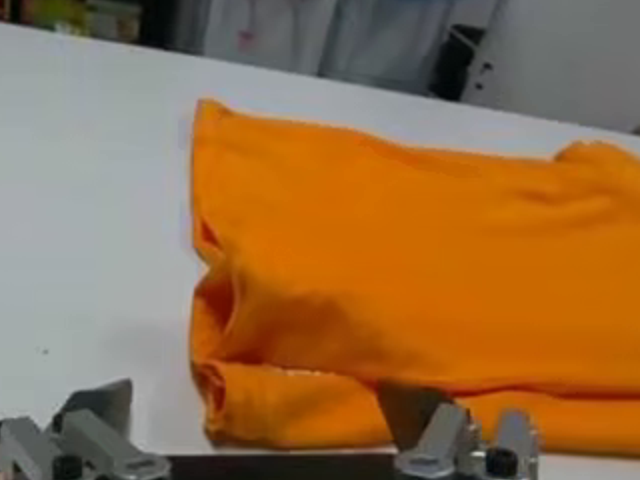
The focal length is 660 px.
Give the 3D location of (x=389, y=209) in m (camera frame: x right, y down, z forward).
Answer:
(0.041, -0.019, 0.415)

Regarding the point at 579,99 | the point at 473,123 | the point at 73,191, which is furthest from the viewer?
the point at 579,99

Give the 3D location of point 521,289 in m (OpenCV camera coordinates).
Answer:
(0.107, 0.026, 0.372)

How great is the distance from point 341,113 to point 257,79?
0.086m

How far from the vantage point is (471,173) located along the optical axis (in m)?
0.500

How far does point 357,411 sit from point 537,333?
123 mm

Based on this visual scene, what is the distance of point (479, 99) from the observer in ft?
7.300

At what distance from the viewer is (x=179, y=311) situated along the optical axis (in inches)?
10.90

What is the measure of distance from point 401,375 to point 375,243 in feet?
0.329

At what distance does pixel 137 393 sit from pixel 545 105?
2269 mm

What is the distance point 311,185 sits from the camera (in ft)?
1.355

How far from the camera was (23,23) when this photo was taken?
165.2cm

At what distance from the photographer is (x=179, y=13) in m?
1.706

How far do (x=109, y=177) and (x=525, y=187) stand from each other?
0.992 ft

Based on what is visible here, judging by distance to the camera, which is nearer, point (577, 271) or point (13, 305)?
point (13, 305)

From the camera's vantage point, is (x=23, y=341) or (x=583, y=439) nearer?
(x=23, y=341)

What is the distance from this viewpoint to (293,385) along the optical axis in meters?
0.249

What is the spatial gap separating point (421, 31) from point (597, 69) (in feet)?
2.057

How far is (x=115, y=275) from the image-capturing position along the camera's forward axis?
286 mm

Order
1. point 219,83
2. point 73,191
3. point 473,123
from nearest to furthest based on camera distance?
point 73,191 → point 219,83 → point 473,123

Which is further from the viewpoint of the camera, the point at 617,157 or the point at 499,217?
the point at 617,157

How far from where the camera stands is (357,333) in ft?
0.914

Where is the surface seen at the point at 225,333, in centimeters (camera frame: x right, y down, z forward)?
(-3.9, 3.8, 26.5)
